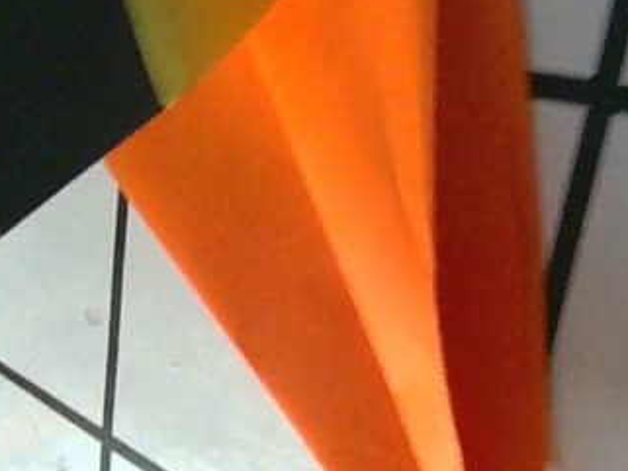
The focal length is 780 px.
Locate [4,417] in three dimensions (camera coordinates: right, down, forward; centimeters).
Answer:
(-9.1, 5.3, 22.1)

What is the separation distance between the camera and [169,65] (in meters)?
0.110

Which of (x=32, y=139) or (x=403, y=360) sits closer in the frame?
(x=32, y=139)

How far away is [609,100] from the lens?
0.353 ft

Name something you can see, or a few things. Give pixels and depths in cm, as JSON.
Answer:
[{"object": "sheet", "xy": [370, 235], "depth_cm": 13.2}]

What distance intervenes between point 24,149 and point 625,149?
0.274 feet

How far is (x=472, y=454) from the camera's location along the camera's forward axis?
4.90 inches

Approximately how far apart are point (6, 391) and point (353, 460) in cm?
12.3

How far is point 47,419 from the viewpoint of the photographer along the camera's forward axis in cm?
20.6

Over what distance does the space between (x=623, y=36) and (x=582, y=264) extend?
32 mm

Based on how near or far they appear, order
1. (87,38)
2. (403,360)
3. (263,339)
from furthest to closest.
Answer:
(263,339), (403,360), (87,38)

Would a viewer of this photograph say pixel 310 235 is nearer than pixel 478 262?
No

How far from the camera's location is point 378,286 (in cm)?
13.3

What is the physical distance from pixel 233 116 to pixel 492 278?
59mm

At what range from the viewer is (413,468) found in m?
0.133

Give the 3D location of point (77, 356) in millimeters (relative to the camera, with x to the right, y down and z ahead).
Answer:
(-60, 31, 193)

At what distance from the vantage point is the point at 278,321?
14.9 centimetres

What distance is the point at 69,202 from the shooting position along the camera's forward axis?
7.39 inches
